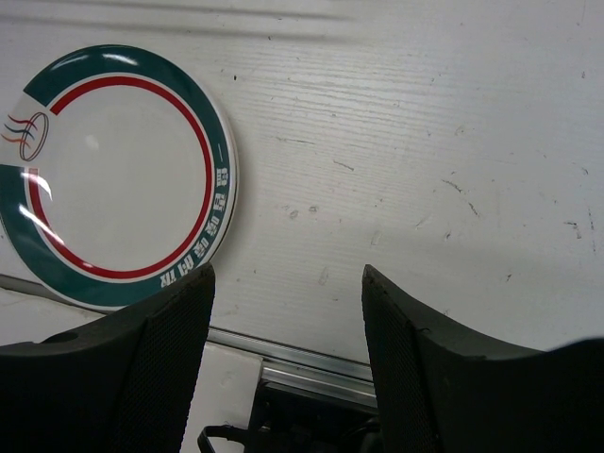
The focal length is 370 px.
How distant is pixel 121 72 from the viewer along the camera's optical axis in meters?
0.280

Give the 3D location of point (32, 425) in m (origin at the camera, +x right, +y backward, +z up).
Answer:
(-0.040, -0.055, -0.029)

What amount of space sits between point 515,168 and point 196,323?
23.9 centimetres

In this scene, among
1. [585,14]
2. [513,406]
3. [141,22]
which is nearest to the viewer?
[513,406]

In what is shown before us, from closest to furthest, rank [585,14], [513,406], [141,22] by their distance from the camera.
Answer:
[513,406] → [585,14] → [141,22]

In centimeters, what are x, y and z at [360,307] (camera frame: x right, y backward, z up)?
(4.3, -27.6, -5.6)

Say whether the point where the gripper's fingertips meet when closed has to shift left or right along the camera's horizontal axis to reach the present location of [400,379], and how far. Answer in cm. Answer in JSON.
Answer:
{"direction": "right", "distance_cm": 3.0}

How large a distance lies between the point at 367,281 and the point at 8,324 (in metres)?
0.340

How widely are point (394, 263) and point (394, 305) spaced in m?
0.176

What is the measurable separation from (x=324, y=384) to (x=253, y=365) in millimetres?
56

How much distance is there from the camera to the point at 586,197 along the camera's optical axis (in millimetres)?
250

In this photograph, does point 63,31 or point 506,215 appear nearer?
point 506,215

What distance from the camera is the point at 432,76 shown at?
0.862ft

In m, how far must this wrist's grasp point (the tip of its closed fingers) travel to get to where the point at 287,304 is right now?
0.141

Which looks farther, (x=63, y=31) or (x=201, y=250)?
(x=63, y=31)

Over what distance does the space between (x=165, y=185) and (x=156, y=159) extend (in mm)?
22

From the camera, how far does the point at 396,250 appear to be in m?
0.271

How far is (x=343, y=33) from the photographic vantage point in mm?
272

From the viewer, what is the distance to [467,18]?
25.8cm

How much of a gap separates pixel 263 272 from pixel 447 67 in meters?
0.201

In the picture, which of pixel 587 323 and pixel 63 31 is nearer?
pixel 587 323

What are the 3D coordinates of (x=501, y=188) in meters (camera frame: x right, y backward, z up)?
(0.140, -0.258, 0.031)

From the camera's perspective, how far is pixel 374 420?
0.864ft

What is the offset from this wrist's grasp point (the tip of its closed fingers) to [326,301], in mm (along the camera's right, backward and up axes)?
(24, -131, -36)

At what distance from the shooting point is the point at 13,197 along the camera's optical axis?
29.5 cm

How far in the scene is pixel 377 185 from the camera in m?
0.271

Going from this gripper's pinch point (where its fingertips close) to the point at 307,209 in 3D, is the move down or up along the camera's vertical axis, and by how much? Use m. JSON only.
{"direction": "up", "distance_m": 0.034}
